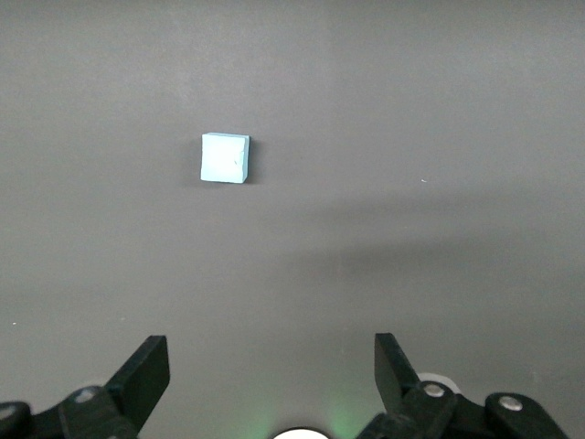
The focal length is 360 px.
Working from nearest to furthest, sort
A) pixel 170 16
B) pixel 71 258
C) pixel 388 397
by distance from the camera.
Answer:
pixel 388 397 < pixel 170 16 < pixel 71 258

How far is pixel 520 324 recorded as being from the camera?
62.1 cm

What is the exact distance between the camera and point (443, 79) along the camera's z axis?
51.5 cm

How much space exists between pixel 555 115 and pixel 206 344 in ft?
2.20

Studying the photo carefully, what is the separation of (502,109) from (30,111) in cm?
69.9

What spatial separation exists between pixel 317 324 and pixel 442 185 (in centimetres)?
30.9

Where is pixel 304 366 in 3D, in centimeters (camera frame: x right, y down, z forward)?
(1.7, 25.6, 63.3)

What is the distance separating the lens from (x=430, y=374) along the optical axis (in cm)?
63.9

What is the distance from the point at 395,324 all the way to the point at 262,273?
9.76 inches

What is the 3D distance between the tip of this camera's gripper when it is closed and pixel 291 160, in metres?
0.41

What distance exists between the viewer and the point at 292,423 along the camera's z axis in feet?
2.18

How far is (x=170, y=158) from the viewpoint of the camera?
53.8cm

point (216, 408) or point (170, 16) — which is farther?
point (216, 408)

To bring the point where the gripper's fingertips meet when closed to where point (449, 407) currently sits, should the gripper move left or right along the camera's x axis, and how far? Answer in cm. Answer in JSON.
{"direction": "right", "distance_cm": 5.3}

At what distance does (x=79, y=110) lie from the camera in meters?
0.52

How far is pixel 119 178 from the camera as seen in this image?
21.39 inches

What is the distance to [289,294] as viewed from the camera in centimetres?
59.7

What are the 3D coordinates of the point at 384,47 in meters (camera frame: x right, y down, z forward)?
(0.127, -0.251, 0.502)

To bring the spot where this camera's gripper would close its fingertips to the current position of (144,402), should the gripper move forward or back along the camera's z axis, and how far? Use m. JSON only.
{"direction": "back", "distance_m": 0.035}

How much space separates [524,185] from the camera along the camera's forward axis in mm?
557

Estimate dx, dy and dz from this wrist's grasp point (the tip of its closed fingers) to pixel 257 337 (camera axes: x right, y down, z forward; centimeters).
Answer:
(-5.6, 13.6, 45.2)

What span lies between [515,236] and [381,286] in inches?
9.19

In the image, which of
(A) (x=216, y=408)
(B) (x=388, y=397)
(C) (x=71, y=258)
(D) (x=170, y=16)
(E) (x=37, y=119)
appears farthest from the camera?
(A) (x=216, y=408)

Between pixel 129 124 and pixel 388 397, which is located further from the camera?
pixel 129 124

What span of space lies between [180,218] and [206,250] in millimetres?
65

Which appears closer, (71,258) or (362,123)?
(362,123)

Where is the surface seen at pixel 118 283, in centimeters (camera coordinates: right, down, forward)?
(-29.5, 10.1, 58.7)
